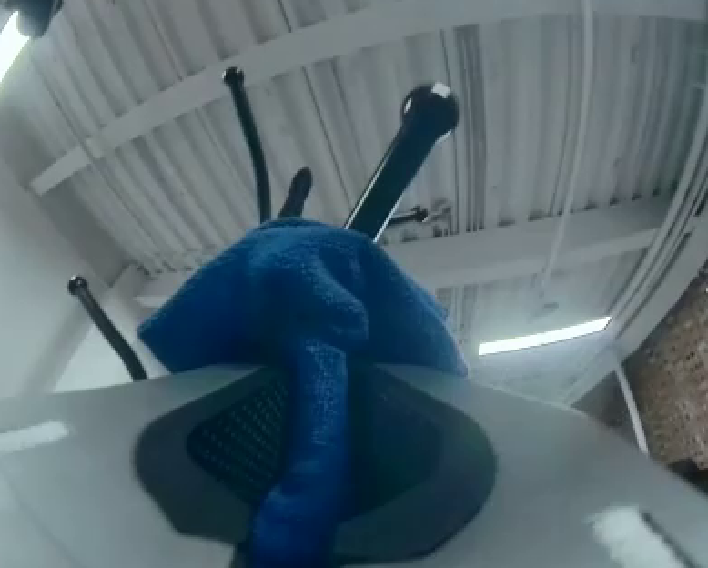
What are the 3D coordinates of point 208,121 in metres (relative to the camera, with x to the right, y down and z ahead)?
(-0.947, -1.028, 1.416)

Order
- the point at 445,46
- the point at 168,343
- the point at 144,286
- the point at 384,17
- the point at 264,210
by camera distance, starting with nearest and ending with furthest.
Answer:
the point at 168,343 → the point at 264,210 → the point at 384,17 → the point at 445,46 → the point at 144,286

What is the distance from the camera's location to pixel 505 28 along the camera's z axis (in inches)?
37.82

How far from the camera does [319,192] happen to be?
72.70 inches

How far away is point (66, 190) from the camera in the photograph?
184.8cm

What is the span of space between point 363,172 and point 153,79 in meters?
1.54

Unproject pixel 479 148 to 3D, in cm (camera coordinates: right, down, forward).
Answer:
(81.5, -81.3, 152.7)

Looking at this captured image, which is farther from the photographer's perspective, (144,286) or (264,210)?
(144,286)

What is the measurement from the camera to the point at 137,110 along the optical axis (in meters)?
1.10

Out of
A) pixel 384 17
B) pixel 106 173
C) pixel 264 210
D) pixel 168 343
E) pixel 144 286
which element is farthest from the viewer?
pixel 144 286

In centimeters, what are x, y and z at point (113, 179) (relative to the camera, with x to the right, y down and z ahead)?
(-212.8, -82.2, 177.5)

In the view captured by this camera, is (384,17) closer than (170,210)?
Yes

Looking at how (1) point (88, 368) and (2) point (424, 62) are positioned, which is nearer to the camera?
(2) point (424, 62)

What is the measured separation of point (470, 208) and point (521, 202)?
39.6cm

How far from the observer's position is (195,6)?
84.3 centimetres

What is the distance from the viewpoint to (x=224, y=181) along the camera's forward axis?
1.79 m

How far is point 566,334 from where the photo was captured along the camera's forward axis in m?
2.10

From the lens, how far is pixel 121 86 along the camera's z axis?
3.770ft

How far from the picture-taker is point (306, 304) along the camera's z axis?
0.10m

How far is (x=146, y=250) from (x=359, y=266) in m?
3.32

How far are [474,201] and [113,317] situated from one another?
373.4 centimetres

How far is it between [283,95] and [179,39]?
2.418 feet

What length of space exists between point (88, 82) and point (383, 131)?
7.152 ft
